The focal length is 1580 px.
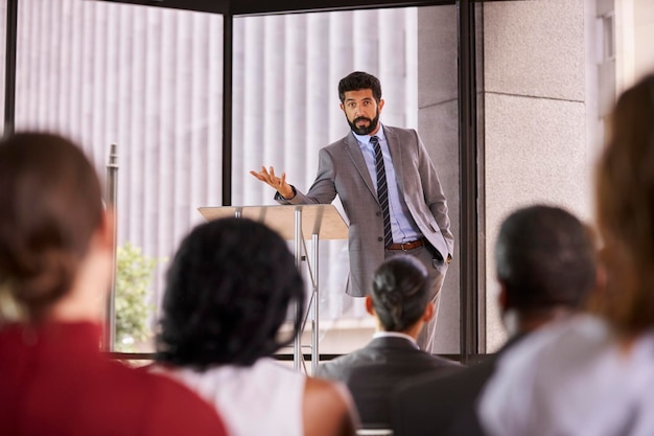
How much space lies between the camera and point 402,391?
9.68 ft

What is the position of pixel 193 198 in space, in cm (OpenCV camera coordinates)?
(-91, -14, 1082)

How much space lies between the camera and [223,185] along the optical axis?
10776mm

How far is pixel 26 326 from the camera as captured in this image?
72.9 inches

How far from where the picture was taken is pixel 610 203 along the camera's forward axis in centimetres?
163

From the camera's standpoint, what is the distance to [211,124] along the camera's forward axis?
35.5ft

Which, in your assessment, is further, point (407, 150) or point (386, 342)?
point (407, 150)

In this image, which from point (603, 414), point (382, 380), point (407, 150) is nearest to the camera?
point (603, 414)

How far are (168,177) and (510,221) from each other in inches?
311

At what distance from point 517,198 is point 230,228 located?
793 cm

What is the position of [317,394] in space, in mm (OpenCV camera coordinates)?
(-15, 266, 2387)

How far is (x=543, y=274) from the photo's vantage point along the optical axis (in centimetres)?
288

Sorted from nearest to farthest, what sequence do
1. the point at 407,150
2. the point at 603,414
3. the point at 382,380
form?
the point at 603,414
the point at 382,380
the point at 407,150

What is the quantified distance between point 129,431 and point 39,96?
904 cm

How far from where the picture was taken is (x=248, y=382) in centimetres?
242

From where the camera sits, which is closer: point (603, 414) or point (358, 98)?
point (603, 414)

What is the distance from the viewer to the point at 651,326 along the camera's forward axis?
1598 millimetres

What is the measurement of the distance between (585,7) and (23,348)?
8.76m

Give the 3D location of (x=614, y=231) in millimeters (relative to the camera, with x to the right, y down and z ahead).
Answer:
(297, 14, 1635)

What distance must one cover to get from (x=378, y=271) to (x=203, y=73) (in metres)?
6.76

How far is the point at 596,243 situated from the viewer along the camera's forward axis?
231 centimetres

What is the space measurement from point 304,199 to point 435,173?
105cm
